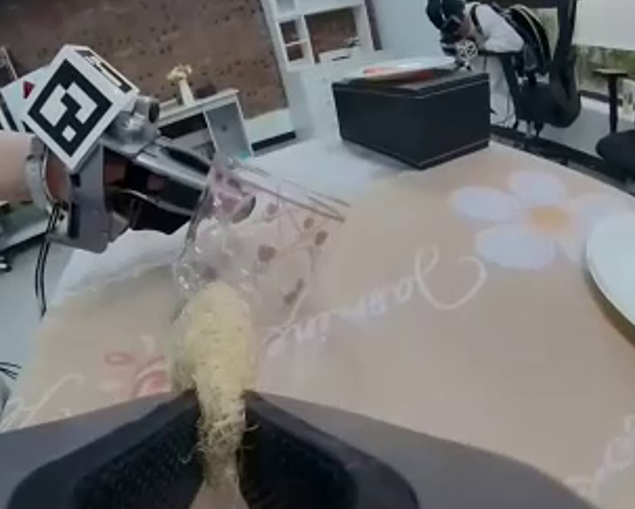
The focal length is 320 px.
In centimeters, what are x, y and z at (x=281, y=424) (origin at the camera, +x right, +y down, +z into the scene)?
(-0.8, 4.9, 8.7)

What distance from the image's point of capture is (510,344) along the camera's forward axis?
0.597 ft

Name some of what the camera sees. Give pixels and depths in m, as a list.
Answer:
- yellow scrubber [212,357]: 0.105 m

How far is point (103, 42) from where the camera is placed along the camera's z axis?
2.065 m

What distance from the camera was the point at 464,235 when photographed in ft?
0.890

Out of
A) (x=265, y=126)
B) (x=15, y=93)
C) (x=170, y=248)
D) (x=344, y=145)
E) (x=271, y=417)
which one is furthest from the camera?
(x=265, y=126)

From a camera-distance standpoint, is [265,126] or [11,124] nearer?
[11,124]

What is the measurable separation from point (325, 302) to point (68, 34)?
3383 mm

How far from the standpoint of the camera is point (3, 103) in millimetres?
1571

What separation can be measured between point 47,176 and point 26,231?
3181 millimetres

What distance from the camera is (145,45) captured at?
7.367 feet

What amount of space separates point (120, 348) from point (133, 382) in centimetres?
4.1

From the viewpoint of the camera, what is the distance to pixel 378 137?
0.434m

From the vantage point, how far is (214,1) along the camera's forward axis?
2310 millimetres

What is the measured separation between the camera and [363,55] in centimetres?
287.3

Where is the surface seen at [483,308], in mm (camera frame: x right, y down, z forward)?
(109, 35, 207)

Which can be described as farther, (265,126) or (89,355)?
(265,126)

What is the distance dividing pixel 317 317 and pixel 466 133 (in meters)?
0.313
